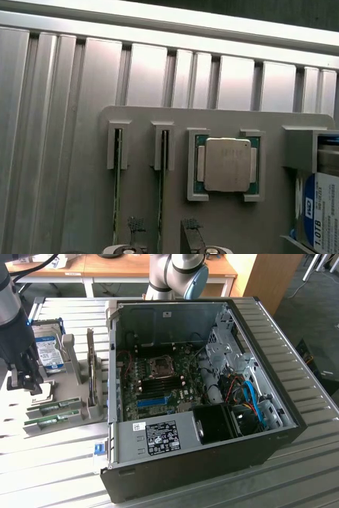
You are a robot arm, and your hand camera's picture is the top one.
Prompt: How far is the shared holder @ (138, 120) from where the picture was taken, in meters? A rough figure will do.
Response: 0.25 meters from the camera.

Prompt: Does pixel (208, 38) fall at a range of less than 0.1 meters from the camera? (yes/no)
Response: no

